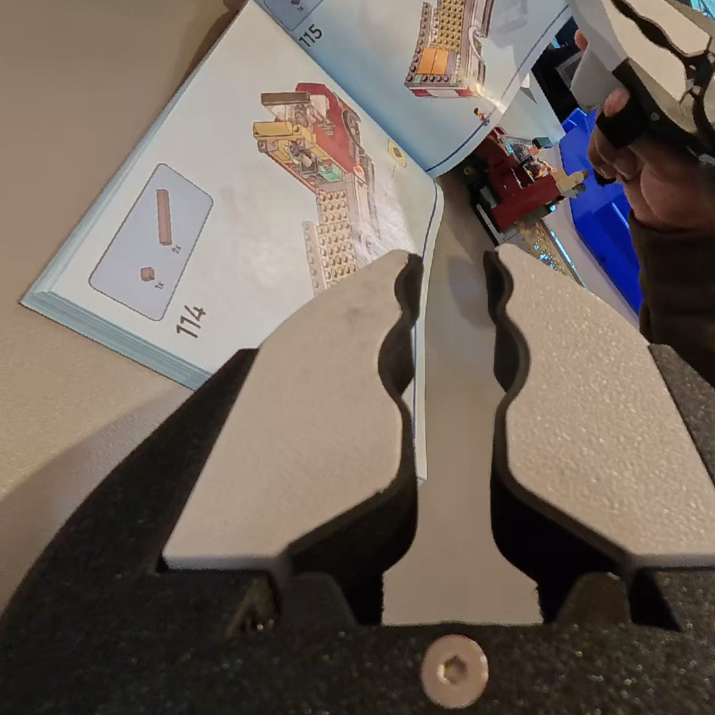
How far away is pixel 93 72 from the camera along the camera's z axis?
0.582 feet

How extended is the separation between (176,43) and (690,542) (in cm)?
23.2

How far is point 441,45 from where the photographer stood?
0.922 ft

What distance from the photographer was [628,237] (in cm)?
57.5

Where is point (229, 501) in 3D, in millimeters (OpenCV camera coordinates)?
(-15, 17, 76)

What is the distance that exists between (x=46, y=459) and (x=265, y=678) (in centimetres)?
9.0

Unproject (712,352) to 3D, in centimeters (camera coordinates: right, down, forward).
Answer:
(26.5, -0.4, 37.0)

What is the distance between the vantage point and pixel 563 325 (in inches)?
3.70

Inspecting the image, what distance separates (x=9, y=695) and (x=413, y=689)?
0.125 feet

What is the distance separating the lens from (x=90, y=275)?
0.146 meters

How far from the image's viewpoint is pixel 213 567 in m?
0.070

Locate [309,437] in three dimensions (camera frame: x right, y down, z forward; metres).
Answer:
(-0.006, 0.011, 0.082)

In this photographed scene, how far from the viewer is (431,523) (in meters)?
0.202

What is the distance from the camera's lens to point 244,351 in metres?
0.099

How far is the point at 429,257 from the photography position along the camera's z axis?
26.6 centimetres
